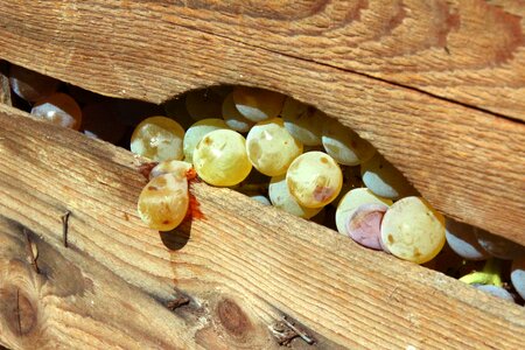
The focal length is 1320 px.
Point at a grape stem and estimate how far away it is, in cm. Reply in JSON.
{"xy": [485, 274], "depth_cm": 31.1}
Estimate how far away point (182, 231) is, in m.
0.353
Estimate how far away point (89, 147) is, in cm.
36.8
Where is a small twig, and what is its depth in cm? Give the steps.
Pixel: (30, 251)
Endpoints: (25, 229), (37, 272)
Apparent size = sqrt((37 - 25)**2 + (272 - 229)**2) = 45 px
Physical size ~ 1.4 cm
Distance from the camera = focal length * physical size / apparent size = 1320 * 1.4 / 45 = 41.1 cm
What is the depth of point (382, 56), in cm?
29.2
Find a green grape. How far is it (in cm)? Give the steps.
Pixel: (413, 230)
Endpoints: (392, 204), (434, 256)
Apparent size = sqrt((434 - 392)**2 + (256 - 204)**2) = 67 px
Physical size ~ 1.5 cm
Distance from the camera = focal length * physical size / apparent size = 1320 * 1.5 / 67 = 29.6 cm
